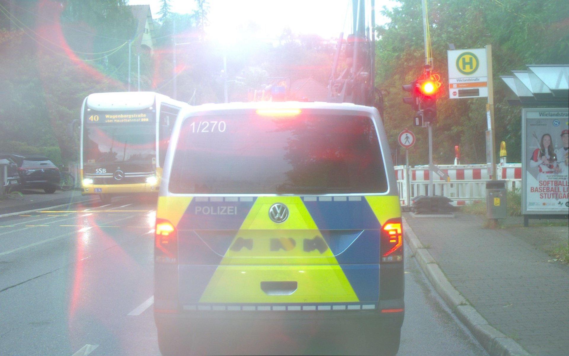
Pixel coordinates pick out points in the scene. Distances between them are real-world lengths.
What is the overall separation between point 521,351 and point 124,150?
2737 centimetres

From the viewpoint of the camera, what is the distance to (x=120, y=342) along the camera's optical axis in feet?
27.9

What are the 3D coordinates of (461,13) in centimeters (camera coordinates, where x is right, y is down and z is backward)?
(574, -513, -3256)

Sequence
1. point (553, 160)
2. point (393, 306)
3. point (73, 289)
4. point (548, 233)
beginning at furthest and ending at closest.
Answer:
1. point (553, 160)
2. point (548, 233)
3. point (73, 289)
4. point (393, 306)

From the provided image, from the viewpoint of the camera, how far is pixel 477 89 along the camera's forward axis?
19.1 meters

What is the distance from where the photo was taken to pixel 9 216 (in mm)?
24601

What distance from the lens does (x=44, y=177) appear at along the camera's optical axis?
36.1m

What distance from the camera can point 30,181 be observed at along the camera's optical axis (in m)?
36.3

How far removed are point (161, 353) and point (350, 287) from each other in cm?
159

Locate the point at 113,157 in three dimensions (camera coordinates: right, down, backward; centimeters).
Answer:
(-534, -54, -3207)

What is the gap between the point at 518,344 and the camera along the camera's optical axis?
25.7 ft

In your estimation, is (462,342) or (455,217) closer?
(462,342)

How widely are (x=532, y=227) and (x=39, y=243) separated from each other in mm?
8978

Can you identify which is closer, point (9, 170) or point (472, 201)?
point (472, 201)

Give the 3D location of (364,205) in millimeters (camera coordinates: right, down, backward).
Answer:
(568, 212, -7014)

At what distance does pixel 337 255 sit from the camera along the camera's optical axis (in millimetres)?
7017

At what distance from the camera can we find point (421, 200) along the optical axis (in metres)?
22.5

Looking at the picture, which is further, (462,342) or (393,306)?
(462,342)

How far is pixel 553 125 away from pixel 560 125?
5.1 inches

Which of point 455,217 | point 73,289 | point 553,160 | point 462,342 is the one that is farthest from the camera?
point 455,217

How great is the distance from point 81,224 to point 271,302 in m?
15.4

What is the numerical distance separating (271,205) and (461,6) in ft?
87.8

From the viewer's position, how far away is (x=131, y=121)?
31.1 metres
